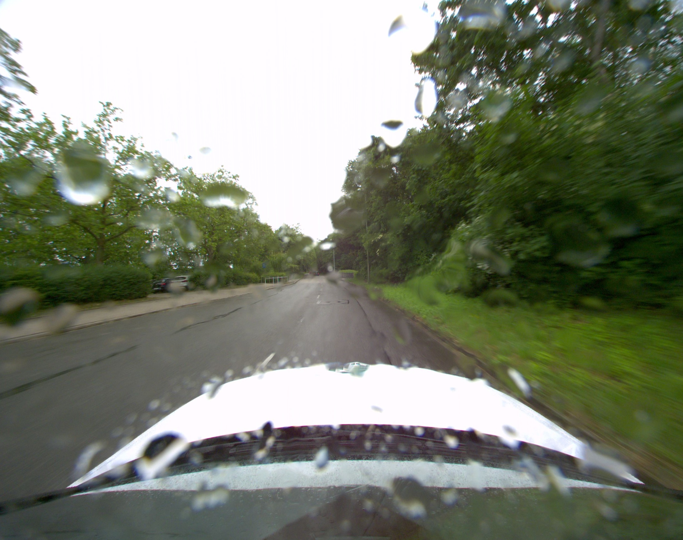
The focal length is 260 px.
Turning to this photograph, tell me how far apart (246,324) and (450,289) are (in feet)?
23.7

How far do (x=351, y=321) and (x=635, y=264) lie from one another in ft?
21.5

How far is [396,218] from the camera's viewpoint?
19.7 metres

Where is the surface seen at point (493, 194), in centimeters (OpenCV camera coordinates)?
(344, -171, 598)

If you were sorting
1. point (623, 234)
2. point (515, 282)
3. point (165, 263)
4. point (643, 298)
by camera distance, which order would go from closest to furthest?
1. point (643, 298)
2. point (623, 234)
3. point (515, 282)
4. point (165, 263)

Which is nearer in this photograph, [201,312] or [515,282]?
[515,282]

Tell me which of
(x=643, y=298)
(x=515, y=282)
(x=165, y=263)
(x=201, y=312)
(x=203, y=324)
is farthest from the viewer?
(x=165, y=263)

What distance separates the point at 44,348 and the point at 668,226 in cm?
1301

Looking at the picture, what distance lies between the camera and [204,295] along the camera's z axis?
19194 mm

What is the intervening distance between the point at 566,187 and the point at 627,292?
2472mm

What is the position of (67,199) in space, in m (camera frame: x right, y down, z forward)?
(-14.84, -3.59, 13.59)

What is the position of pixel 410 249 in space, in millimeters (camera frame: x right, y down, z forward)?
(4210, -1201, 16613)

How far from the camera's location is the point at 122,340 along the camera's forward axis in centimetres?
641

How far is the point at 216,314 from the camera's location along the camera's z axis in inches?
396

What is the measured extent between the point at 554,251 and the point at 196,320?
1045cm

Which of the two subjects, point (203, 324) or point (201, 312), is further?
point (201, 312)

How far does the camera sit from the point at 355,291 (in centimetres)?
1932

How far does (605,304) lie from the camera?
569 centimetres

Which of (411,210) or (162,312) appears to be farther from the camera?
(411,210)

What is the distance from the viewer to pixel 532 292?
6505 millimetres

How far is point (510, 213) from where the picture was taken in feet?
22.7

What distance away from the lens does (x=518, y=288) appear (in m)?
7.14

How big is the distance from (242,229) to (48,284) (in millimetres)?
18338
